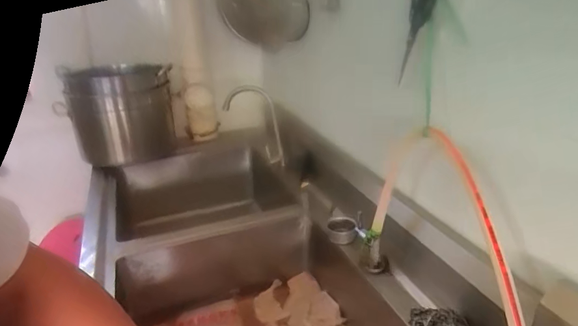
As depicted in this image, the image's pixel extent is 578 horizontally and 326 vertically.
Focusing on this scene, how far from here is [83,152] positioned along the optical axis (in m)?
1.39

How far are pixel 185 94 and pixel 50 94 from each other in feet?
1.53

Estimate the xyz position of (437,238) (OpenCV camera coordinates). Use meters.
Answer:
(0.290, 0.147, 0.776)

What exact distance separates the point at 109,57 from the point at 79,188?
542 mm

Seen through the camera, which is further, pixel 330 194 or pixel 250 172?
pixel 250 172

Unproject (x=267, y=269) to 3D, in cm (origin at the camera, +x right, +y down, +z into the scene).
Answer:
(-6.2, 30.2, 112.7)

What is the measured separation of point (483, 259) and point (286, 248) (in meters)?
0.55

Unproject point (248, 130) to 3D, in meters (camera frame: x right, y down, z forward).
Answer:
(-0.168, -0.133, 1.643)

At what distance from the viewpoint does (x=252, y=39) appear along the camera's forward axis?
1473 millimetres

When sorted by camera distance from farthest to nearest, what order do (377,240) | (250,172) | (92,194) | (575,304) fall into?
(250,172) → (92,194) → (377,240) → (575,304)

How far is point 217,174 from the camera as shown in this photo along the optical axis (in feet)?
5.19

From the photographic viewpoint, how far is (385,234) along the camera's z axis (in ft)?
2.94

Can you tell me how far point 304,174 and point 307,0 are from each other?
0.52 metres

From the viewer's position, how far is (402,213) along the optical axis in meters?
0.85

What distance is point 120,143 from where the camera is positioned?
4.548 ft

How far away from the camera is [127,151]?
140.8 centimetres

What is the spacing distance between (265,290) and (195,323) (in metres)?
0.22

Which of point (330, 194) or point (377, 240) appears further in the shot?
point (330, 194)

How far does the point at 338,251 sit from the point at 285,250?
0.16m

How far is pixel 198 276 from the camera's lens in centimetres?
115.3

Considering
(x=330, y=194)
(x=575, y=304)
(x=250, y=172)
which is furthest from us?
(x=250, y=172)

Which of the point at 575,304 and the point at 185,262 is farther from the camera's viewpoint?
the point at 185,262

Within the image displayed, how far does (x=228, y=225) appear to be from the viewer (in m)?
1.05
